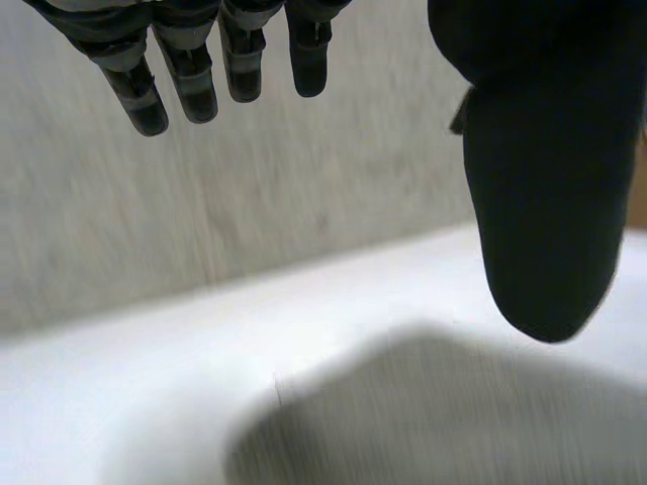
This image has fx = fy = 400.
A straight line from the surface at (51, 283) to the surface at (399, 51) would be twenty-eight inches long.
Comparing how far the surface at (216, 389) and the surface at (51, 283) are from the camera, the nearer is the surface at (216, 389).
For the surface at (299, 117) versus the surface at (67, 177), the deeper object is the surface at (299, 117).
